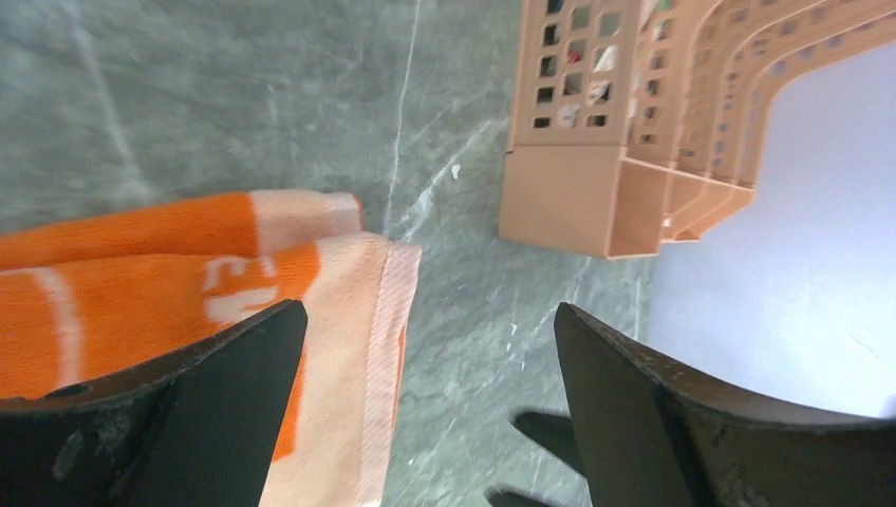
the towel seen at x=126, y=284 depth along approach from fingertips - 1.5 cm
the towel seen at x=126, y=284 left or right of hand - left
